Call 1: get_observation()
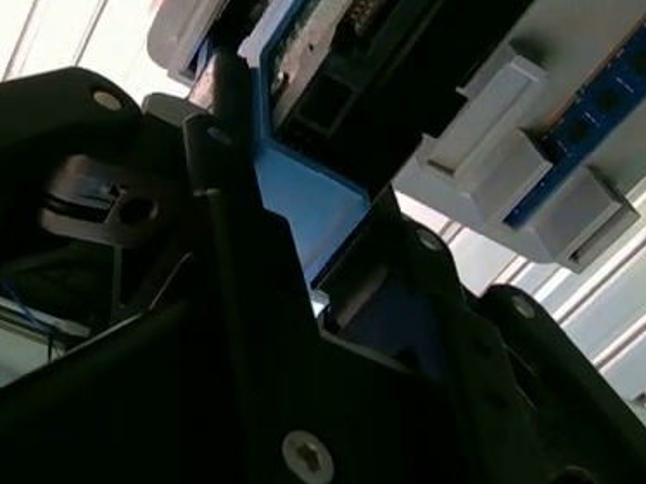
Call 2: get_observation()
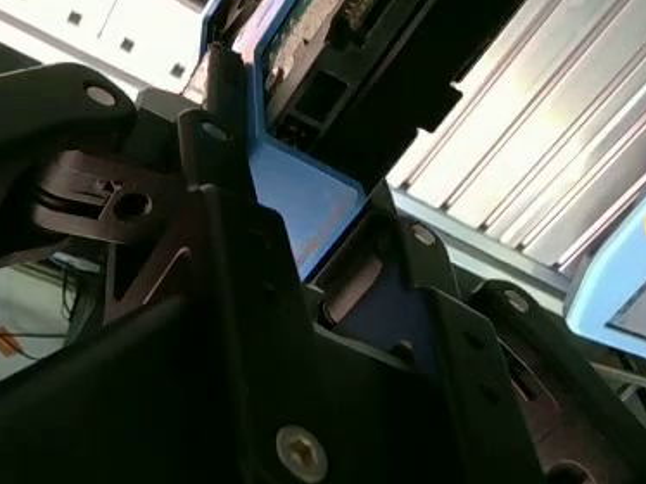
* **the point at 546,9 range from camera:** 470 millimeters
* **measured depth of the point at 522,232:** 583 millimeters
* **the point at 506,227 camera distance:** 578 millimeters
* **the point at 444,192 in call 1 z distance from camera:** 293 millimeters
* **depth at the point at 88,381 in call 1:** 68 millimeters
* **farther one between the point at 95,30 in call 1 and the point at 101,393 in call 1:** the point at 95,30 in call 1
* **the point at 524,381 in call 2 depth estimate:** 120 millimeters
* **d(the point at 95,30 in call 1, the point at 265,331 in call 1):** 209 millimeters
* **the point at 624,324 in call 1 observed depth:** 362 millimeters
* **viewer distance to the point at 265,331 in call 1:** 77 millimeters
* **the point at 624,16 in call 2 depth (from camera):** 478 millimeters
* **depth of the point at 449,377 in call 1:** 88 millimeters
